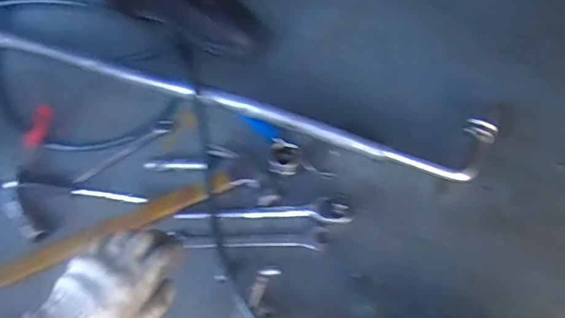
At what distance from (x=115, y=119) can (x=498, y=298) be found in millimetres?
619

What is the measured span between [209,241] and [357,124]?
326 mm

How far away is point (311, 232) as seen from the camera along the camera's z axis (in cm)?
66.3

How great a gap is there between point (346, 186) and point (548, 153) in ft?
1.09

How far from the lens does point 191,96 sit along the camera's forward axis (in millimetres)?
728

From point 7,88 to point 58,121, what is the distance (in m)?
0.16

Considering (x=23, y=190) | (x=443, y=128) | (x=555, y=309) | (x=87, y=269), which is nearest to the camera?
(x=87, y=269)

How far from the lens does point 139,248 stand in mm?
488

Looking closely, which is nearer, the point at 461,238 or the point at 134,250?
the point at 134,250

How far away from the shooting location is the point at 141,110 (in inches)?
29.85

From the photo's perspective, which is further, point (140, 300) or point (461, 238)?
point (461, 238)

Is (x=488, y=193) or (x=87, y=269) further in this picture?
(x=488, y=193)

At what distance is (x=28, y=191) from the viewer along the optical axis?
70.0 cm

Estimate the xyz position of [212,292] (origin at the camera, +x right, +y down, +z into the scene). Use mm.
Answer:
(-89, 169, 605)

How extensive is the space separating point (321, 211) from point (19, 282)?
41.3 cm

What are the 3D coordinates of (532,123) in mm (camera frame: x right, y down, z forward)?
(402, -57, 769)

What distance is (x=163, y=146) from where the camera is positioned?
0.76m

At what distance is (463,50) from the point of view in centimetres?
81.3

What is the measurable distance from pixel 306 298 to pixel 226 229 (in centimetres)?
14.1

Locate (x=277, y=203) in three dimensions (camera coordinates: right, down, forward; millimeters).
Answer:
(-7, 63, 681)

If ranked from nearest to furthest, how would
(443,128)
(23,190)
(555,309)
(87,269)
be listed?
(87,269) < (555,309) < (23,190) < (443,128)

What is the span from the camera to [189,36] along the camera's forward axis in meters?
0.80

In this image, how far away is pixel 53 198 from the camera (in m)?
0.69
